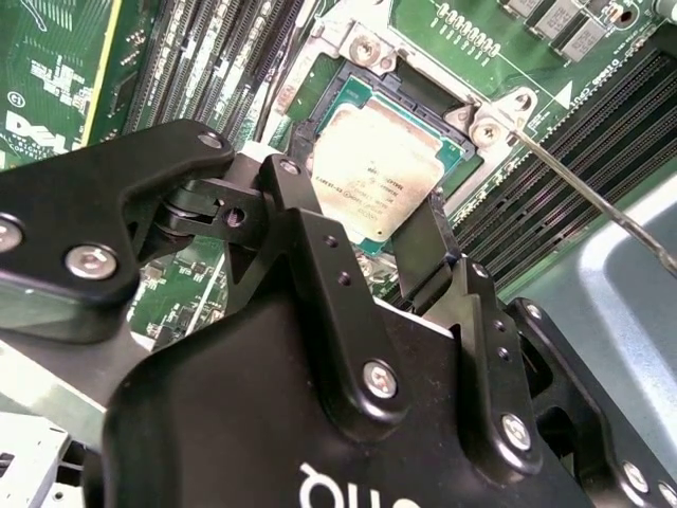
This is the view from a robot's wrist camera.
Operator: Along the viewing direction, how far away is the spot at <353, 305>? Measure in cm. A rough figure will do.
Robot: Somewhere near 8 centimetres.
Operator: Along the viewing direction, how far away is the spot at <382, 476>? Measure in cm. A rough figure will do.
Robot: Somewhere near 6 centimetres.
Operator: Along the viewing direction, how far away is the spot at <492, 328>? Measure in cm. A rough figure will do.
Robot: Somewhere near 10 centimetres.
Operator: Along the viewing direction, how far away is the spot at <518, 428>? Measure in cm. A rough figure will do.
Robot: Somewhere near 8 centimetres.
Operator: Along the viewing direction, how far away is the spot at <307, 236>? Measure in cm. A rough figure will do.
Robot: Somewhere near 9 centimetres.
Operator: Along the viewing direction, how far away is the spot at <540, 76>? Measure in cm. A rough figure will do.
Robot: Somewhere near 13 centimetres.
